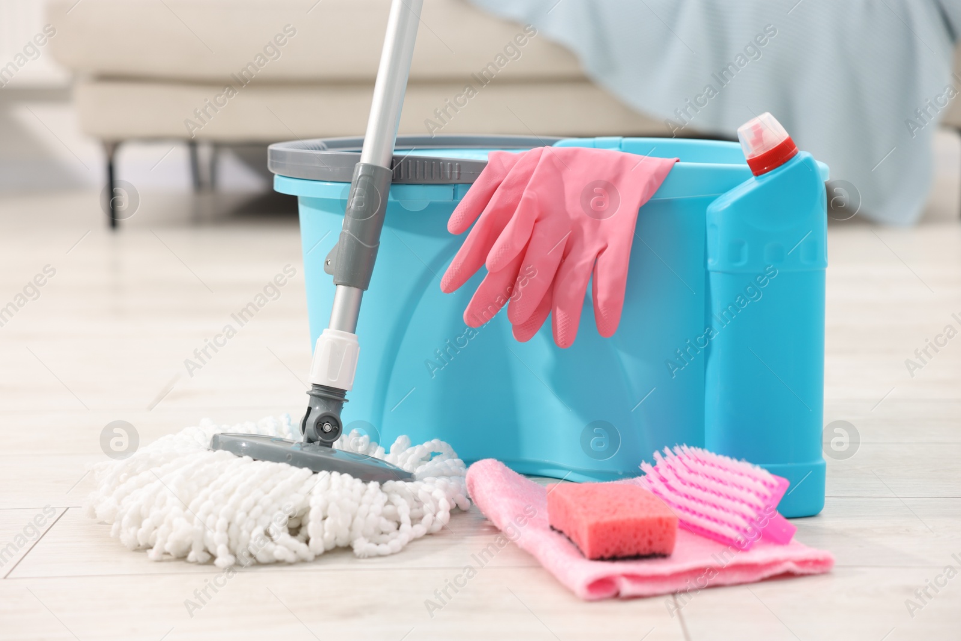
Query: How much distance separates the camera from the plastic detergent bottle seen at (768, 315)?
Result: 105.6 centimetres
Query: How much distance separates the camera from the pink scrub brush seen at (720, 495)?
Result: 101.4 centimetres
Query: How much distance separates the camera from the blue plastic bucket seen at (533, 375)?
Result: 115.6 centimetres
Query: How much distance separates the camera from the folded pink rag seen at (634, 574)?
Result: 95.3 centimetres
